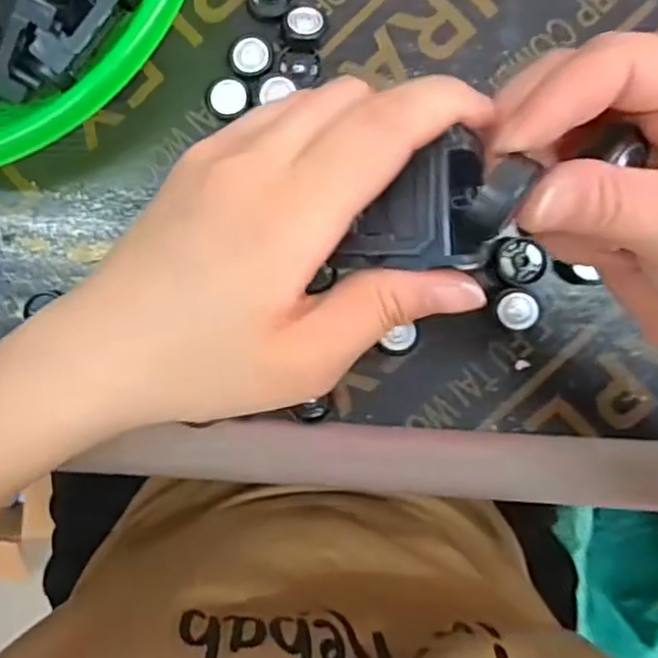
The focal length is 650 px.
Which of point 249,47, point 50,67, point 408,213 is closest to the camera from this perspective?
point 408,213

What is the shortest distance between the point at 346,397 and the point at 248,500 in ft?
0.251

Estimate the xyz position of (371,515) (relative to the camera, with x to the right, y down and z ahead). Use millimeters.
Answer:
(15, 93, 383)

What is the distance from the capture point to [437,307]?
0.648 feet

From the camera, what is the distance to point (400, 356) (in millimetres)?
369

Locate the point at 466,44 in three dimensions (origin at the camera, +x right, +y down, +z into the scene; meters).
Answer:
(0.068, -0.152, 0.350)

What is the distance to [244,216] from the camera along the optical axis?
0.557 ft

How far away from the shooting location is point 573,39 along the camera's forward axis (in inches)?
13.98

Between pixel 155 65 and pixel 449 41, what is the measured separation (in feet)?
0.512

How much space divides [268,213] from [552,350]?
0.814 ft

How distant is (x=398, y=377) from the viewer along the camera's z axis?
0.371 meters

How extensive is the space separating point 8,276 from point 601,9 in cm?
34.1

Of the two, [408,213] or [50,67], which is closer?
[408,213]

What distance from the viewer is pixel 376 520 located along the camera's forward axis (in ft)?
1.246

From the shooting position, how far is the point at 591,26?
359 millimetres

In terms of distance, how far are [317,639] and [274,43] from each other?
0.895 ft

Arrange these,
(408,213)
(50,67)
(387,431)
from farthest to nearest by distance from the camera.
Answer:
1. (387,431)
2. (50,67)
3. (408,213)

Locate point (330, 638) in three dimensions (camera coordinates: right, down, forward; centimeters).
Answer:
(-0.5, 11.1, 27.5)

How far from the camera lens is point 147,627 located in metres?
0.254

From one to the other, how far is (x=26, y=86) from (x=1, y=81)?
12 millimetres

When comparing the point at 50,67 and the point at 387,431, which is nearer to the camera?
the point at 50,67

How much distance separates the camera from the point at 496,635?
279 millimetres
